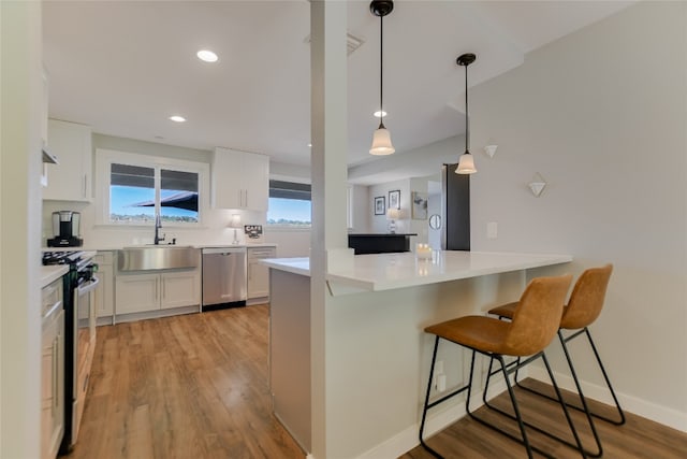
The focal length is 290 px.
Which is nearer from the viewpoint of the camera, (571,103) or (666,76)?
(666,76)

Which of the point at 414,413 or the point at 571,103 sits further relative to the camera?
the point at 571,103

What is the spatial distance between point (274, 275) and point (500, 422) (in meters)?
1.64

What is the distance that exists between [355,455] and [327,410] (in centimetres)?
31

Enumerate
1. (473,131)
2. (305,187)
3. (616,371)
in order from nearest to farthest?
(616,371)
(473,131)
(305,187)

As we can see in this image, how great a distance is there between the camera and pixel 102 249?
3.55 m

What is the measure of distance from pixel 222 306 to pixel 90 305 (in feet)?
7.89

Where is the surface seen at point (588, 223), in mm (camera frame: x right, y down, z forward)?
(1682, -44, 2010)

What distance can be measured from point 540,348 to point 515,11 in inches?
78.8

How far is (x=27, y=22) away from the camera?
0.79 metres

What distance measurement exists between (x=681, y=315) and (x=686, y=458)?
2.38 ft

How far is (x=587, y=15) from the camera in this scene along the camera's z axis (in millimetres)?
1898

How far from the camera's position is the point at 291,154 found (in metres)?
5.08

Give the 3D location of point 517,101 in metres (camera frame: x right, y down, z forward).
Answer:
(1.40, -1.03, 2.36)

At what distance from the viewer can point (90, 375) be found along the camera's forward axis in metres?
2.33

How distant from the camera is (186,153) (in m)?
4.66

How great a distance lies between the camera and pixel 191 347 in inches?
115

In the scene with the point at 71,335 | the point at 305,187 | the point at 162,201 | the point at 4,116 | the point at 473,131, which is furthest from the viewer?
the point at 305,187

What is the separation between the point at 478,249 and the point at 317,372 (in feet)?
6.27

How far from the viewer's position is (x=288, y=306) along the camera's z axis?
5.54 ft

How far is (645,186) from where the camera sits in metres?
1.79

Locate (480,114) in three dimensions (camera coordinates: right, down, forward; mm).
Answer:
(1220, -1023, 2611)

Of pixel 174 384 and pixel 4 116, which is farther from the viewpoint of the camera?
pixel 174 384
